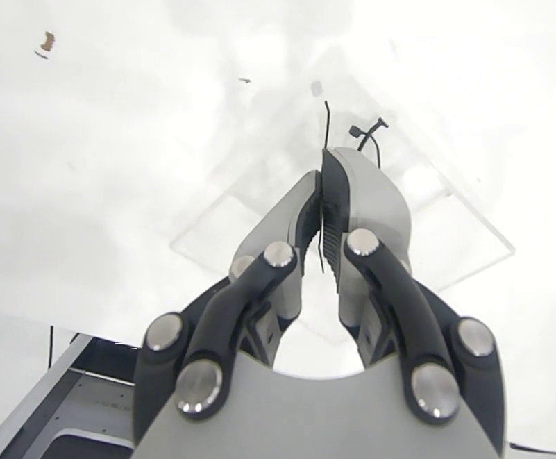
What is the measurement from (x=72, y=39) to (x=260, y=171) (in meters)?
0.09

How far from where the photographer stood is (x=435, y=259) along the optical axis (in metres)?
0.17

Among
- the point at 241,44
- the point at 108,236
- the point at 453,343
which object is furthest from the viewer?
the point at 108,236

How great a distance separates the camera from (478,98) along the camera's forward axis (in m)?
0.11

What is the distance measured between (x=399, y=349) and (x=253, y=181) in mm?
104

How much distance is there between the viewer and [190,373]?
68mm

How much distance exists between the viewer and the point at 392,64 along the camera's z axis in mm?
103

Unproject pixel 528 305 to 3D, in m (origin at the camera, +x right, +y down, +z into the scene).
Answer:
(0.157, 0.047, 0.186)

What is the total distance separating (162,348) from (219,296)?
1.5 centimetres

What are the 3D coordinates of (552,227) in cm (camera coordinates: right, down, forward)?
(14.1, -0.1, 14.4)

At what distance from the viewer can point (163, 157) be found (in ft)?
0.49

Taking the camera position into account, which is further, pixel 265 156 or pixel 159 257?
pixel 159 257

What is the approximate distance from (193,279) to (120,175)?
78 millimetres

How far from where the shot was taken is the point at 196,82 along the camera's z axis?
0.12 m

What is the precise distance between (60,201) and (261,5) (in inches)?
5.71

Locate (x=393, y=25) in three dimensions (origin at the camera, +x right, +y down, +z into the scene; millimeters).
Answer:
(41, -73, 94)

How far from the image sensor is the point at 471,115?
0.11 metres

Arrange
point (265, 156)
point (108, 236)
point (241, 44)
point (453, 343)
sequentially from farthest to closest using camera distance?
point (108, 236), point (265, 156), point (241, 44), point (453, 343)

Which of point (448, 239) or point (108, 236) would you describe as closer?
point (448, 239)

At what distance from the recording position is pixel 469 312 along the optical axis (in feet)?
0.65

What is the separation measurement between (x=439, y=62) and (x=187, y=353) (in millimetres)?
120

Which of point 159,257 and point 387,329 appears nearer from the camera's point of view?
point 387,329

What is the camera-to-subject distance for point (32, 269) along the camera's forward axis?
22.1cm
